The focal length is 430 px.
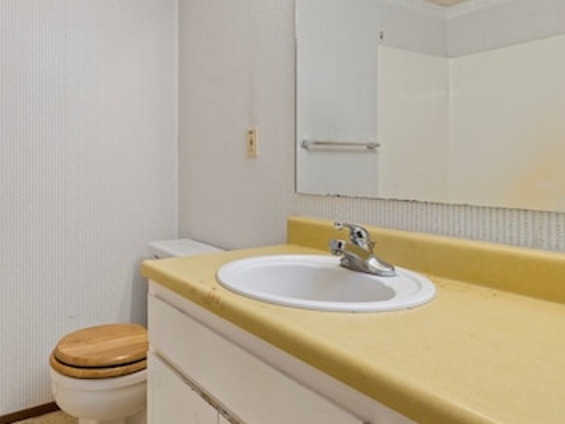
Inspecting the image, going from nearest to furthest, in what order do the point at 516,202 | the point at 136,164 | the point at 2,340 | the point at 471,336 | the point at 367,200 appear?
1. the point at 471,336
2. the point at 516,202
3. the point at 367,200
4. the point at 2,340
5. the point at 136,164

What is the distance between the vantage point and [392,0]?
1.18 meters

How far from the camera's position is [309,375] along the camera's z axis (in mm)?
688

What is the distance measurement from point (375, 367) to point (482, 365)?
13 centimetres

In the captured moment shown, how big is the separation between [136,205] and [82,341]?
65cm

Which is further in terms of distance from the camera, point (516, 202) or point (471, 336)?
point (516, 202)

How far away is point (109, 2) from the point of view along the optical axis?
1.68m

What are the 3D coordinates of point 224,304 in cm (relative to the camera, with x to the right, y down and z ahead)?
(-11, 16, 79)

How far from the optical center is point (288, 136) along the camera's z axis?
1435mm

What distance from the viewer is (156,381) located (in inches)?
41.3

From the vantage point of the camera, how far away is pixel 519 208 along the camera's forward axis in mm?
999

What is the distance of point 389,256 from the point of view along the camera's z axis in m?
1.14

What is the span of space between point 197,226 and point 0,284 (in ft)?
2.67

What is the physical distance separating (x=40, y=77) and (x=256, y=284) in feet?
4.01

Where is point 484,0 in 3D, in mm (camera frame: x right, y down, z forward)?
(430, -468, 1017)

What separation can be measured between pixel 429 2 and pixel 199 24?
3.30 feet

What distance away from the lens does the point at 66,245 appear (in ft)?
5.44

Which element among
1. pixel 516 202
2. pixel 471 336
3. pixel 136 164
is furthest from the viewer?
pixel 136 164

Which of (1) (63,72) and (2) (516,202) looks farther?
(1) (63,72)

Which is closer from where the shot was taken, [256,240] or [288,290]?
[288,290]

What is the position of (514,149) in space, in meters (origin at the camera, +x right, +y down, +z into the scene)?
(0.46, -0.13, 0.99)

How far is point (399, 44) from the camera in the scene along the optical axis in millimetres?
1179

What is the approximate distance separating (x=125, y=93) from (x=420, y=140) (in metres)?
1.24
